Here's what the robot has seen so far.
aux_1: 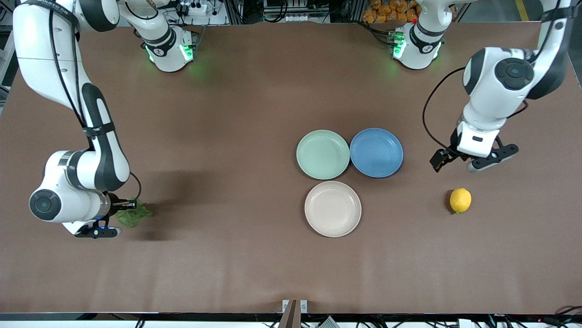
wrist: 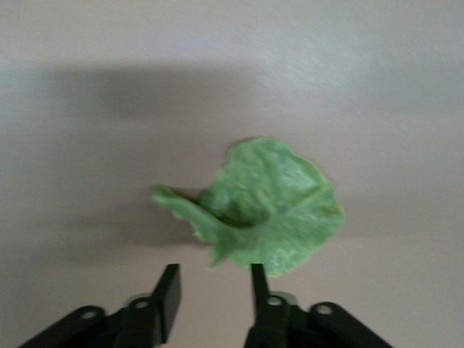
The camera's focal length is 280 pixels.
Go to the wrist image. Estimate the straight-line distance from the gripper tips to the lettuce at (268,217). 6.5 cm
